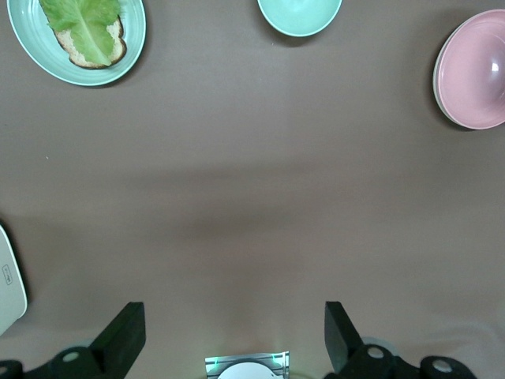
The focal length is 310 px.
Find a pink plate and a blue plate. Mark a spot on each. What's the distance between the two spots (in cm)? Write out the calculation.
Pink plate: pixel (469, 75), depth ~ 55.2 cm
Blue plate: pixel (295, 17), depth ~ 50.1 cm
Offset in the image plane ~ 33.2 cm
Depth offset = 55.2 - 50.1 = 5.1 cm
Total distance = sqrt(offset in the image plane**2 + depth offset**2) = sqrt(33.2**2 + 5.1**2) = 33.6 cm
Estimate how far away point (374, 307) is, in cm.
68.7
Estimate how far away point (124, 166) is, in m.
0.557
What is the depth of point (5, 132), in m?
0.525
